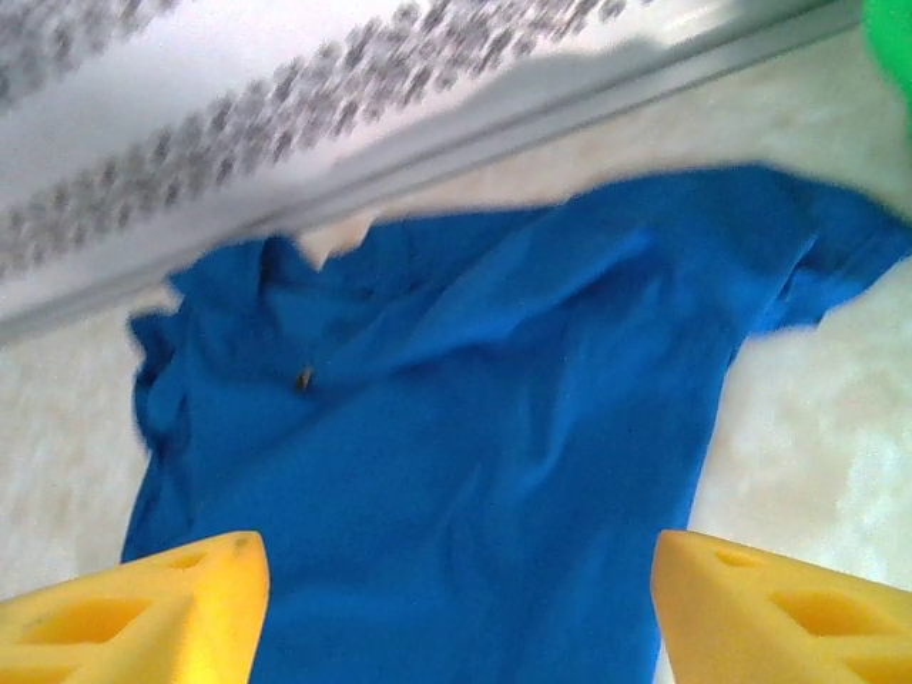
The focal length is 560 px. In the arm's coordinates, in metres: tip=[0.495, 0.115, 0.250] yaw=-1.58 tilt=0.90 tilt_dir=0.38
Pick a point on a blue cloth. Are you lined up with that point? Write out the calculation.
Blue cloth: at (482, 459)
Going straight down, the gripper lands at: (651, 557)
Offset right in the image ≈ -0.088 m
Offset up in the image ≈ 0.056 m
Image right, in the arm's axes = (cos(yaw), sin(yaw)) = (cos(-1.58), sin(-1.58)) = (-0.009, -1.000)
Image up, in the arm's axes = (-sin(yaw), cos(yaw)) = (1.000, -0.009)
Move = offset right × image right + offset up × image up = -0.088 × (-0.009, -1.000) + 0.056 × (1.000, -0.009) = (0.057, 0.087) m
New position = tip + move = (0.495, 0.115) + (0.057, 0.087) = (0.552, 0.202) m
Distance to move = √(0.057² + 0.087²) = 0.104 m
Lined up (within 0.02 m)? 0.104 ≥ 0.02, so no
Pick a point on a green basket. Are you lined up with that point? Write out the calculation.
Green basket: at (891, 36)
Going straight down, the gripper lands at: (651, 557)
Offset right in the image ≈ 0.131 m
Offset up in the image ≈ 0.197 m
Image right, in the arm's axes = (cos(yaw), sin(yaw)) = (cos(-1.58), sin(-1.58)) = (-0.009, -1.000)
Image up, in the arm's axes = (-sin(yaw), cos(yaw)) = (1.000, -0.009)
Move = offset right × image right + offset up × image up = 0.131 × (-0.009, -1.000) + 0.197 × (1.000, -0.009) = (0.196, -0.133) m
New position = tip + move = (0.495, 0.115) + (0.196, -0.133) = (0.691, -0.018) m
Distance to move = √(0.196² + (-0.133)²) = 0.237 m
Lined up (within 0.02 m)? 0.237 ≥ 0.02, so no
